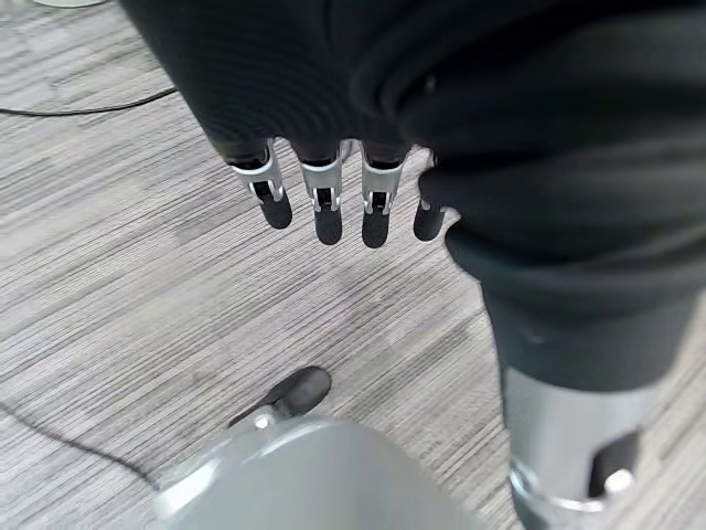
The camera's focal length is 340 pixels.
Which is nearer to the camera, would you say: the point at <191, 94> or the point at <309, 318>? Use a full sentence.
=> Out of the point at <191, 94> and the point at <309, 318>, closest to the camera is the point at <191, 94>.
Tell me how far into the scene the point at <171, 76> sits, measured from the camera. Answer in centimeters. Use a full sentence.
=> The z-distance from the camera to the point at <171, 76> is 7.2 cm.
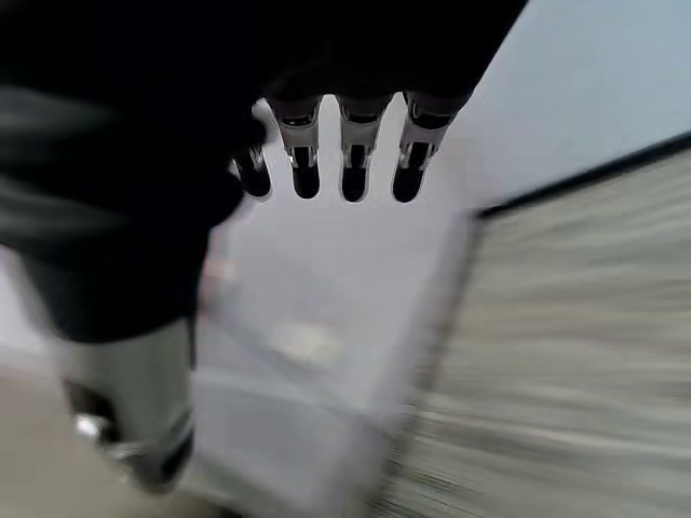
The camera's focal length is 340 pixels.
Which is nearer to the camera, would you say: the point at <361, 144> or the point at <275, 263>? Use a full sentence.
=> Out of the point at <361, 144> and the point at <275, 263>, closest to the camera is the point at <361, 144>.
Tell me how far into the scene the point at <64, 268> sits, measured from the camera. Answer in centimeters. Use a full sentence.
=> The z-distance from the camera to the point at <64, 268> is 6.3 cm.
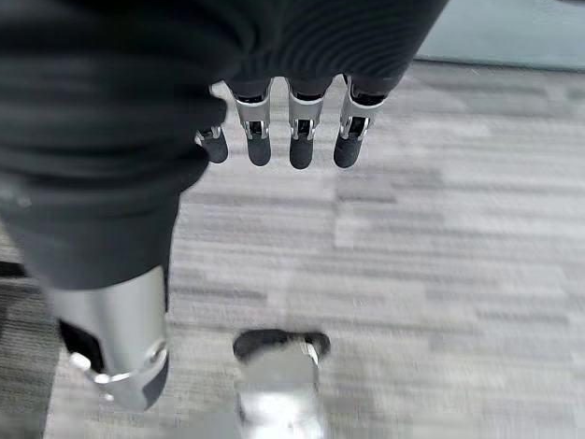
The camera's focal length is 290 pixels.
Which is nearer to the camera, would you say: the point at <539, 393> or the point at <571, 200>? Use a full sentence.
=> Out of the point at <539, 393> and the point at <571, 200>, closest to the camera is the point at <539, 393>.
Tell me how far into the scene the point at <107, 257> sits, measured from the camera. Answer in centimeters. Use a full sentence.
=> The z-distance from the camera to the point at <107, 257> is 5.6 cm.
